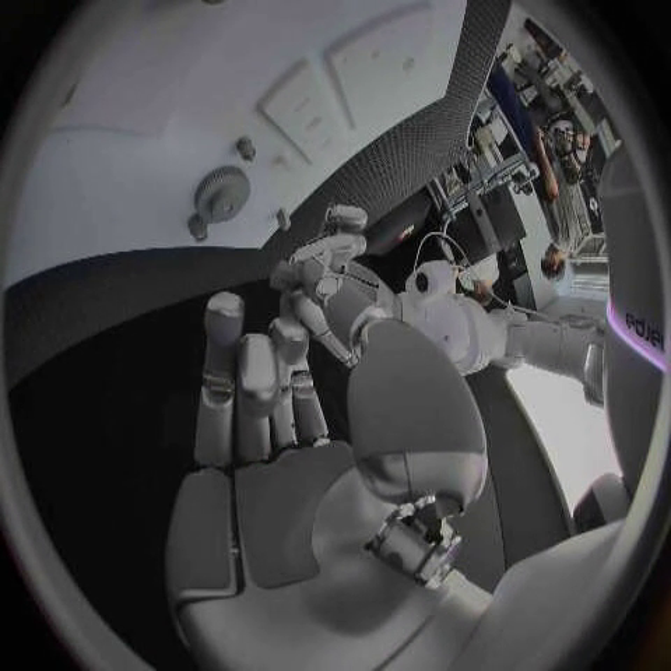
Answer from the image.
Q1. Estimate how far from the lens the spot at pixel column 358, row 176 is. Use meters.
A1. The spot at pixel column 358, row 176 sits about 0.309 meters away.

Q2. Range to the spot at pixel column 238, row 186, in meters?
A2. I'd estimate 0.156 meters.

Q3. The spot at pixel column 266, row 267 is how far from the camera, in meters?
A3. 0.440 meters, roughly.

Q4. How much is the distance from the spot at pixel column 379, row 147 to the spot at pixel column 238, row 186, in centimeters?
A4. Roughly 23.7 centimeters.

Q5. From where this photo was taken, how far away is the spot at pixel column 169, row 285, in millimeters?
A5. It's 226 millimeters away.

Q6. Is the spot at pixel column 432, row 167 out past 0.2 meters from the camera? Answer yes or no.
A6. Yes

